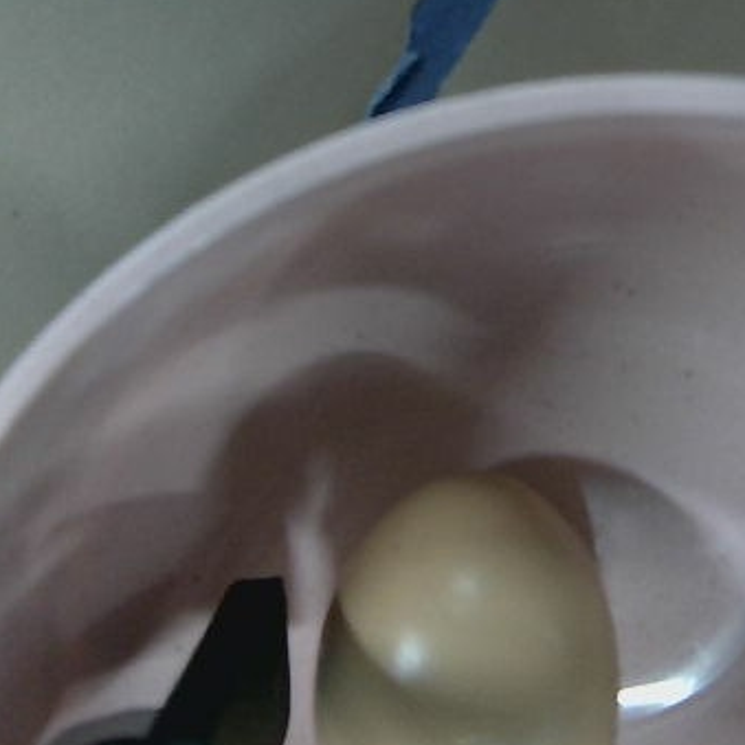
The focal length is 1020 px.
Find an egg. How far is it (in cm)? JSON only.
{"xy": [469, 649], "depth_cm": 13.4}
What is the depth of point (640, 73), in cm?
15.7
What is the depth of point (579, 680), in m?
0.14
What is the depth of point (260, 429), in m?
0.15
